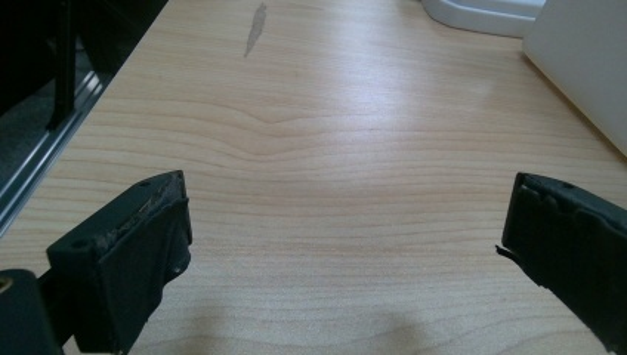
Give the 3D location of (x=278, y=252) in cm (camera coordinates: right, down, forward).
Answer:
(-1.2, 2.7, 11.6)

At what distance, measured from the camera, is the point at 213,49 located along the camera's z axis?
0.669ft

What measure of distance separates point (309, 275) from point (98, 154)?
0.335 feet

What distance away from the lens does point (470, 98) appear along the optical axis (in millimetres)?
208

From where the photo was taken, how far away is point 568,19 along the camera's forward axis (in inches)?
8.40

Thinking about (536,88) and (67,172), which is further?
(536,88)

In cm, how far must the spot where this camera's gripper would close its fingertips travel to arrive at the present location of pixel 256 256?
3.7

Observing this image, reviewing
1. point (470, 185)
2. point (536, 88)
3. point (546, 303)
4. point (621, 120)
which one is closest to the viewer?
point (546, 303)

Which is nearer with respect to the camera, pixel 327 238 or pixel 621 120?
pixel 327 238

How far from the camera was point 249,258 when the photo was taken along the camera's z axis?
11.3 centimetres

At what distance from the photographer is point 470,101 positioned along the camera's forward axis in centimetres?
20.6

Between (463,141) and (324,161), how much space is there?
0.272 ft

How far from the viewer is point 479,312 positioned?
0.111m

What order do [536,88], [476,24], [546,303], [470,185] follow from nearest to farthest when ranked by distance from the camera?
1. [546,303]
2. [470,185]
3. [536,88]
4. [476,24]

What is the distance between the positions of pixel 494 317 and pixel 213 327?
0.095 m

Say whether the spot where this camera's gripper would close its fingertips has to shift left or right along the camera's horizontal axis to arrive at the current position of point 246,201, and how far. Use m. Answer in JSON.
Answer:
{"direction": "left", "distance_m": 0.037}

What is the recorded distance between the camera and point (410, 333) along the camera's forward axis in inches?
4.06

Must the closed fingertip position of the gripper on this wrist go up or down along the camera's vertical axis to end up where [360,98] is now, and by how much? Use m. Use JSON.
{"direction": "up", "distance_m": 0.053}

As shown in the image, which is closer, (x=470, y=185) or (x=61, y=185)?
(x=61, y=185)

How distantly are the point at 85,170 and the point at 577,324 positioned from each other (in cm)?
19.5

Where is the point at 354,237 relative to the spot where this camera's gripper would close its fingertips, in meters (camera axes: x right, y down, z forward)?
(0.006, 0.017, 0.012)

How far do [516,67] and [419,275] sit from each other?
8.56 inches

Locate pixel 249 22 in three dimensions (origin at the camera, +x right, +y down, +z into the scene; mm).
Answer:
(-46, -114, 236)

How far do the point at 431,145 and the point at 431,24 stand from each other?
0.172 meters

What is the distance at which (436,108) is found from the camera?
0.194 meters

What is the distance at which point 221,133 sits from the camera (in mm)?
153

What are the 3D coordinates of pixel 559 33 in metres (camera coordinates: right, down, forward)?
(0.171, -0.099, 0.219)
